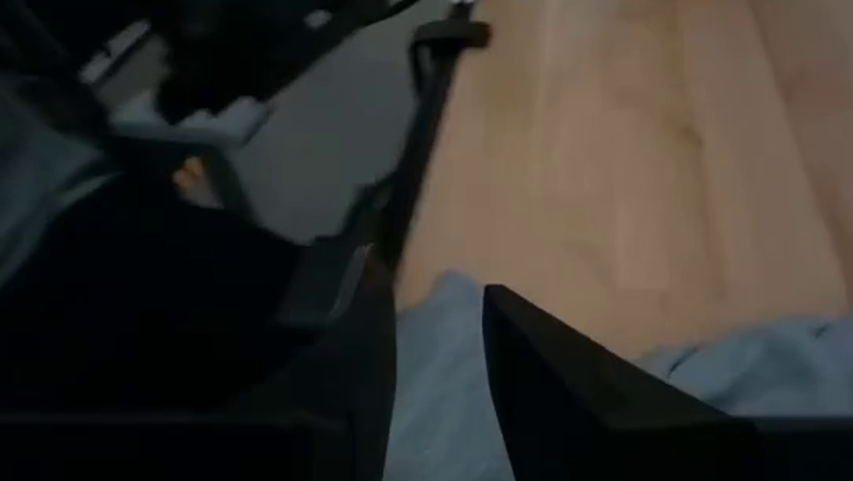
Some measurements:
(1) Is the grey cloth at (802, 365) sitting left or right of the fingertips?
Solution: right
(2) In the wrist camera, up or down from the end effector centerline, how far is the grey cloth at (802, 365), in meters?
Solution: 0.066 down
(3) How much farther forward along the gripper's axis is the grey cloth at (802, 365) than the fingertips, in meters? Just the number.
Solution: 0.066
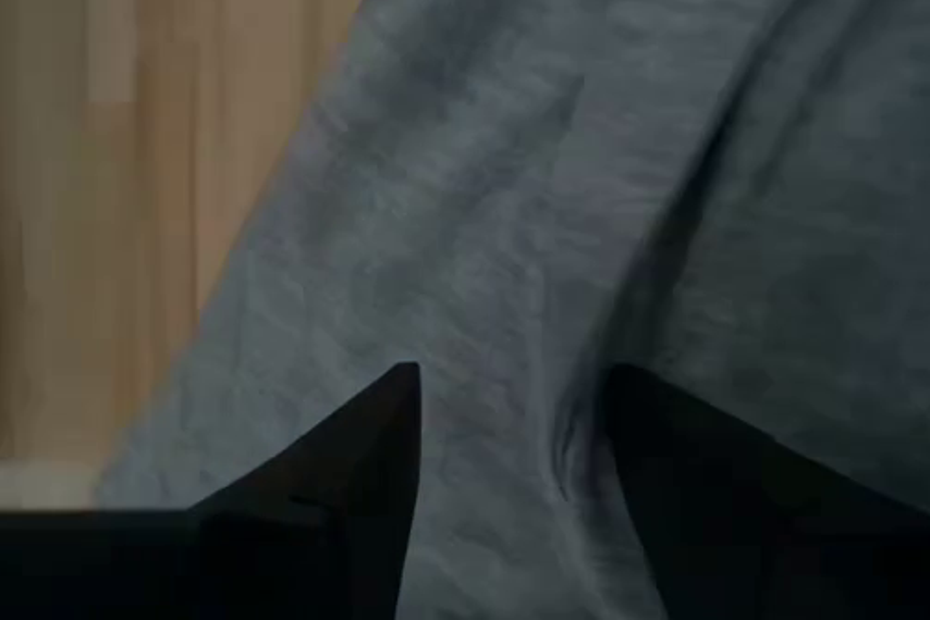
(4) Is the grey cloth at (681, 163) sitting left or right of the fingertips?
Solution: right
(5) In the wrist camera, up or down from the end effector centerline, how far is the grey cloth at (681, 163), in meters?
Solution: 0.041 up
